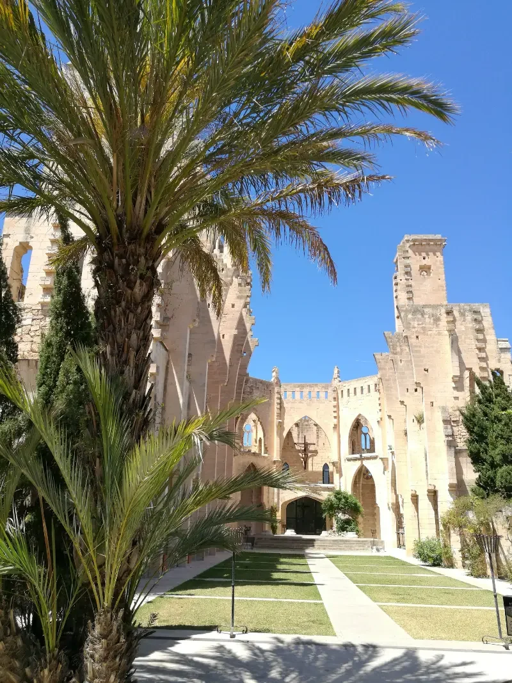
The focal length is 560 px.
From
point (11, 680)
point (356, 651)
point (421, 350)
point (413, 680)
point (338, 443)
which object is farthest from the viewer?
point (338, 443)

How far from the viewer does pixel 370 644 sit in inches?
292

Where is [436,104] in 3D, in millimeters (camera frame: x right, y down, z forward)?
(1930, -2544, 6043)

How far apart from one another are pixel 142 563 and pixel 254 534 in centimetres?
2996

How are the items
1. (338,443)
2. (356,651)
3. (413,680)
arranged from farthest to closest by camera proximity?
(338,443), (356,651), (413,680)

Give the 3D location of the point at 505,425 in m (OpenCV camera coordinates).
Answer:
(7.95, 2.69, 17.95)

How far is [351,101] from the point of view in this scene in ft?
19.7

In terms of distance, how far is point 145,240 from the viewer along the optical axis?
5.88 m

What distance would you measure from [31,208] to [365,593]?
10.8 metres

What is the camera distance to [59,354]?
8.17 m

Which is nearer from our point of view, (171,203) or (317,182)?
(171,203)

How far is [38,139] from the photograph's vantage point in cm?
571

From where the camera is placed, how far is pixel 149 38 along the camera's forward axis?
16.3ft

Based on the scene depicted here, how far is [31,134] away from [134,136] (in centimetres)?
117

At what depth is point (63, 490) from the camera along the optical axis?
576 cm

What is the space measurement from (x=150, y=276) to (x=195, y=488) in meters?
2.20

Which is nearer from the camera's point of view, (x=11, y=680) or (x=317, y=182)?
(x=11, y=680)

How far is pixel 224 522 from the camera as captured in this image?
561cm

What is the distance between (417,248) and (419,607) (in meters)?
23.0

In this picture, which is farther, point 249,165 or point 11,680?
point 249,165

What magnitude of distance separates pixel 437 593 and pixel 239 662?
8370 millimetres

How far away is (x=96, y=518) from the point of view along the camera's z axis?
487cm

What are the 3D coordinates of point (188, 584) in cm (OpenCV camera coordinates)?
(-161, 581, 1347)
